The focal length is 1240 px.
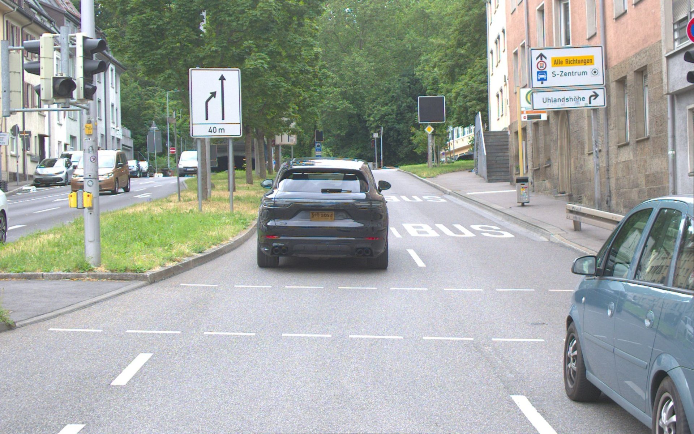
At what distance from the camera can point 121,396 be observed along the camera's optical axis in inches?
354

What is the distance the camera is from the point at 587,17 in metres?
34.2

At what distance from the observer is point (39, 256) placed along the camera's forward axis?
17.3 metres

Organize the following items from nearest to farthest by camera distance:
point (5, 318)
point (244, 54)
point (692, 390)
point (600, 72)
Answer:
point (692, 390), point (5, 318), point (600, 72), point (244, 54)

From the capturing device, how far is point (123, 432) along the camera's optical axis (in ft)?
25.7

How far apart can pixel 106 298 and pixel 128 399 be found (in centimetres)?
576

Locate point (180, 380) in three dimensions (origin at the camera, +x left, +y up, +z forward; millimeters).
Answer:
(1293, -1310, 9747)

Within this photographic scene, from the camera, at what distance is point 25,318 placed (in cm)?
1291

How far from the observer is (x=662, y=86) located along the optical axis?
26.1 metres

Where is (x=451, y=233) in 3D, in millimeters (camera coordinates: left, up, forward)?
(-2298, -435, 26676)

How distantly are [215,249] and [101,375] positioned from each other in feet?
32.6

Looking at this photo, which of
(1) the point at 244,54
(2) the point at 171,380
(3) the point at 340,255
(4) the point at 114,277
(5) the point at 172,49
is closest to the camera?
(2) the point at 171,380

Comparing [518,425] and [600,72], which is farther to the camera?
[600,72]

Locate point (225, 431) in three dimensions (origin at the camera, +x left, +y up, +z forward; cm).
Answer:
(77, -140, 799)

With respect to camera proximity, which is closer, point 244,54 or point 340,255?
point 340,255

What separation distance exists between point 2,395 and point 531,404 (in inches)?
154

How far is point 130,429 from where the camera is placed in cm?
797

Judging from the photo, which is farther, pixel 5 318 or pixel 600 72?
pixel 600 72

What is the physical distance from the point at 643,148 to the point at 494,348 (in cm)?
1724

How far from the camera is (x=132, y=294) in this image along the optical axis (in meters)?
15.2

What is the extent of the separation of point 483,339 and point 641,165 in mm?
16715

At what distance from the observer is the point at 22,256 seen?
1732 cm

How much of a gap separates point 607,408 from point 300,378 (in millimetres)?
2580
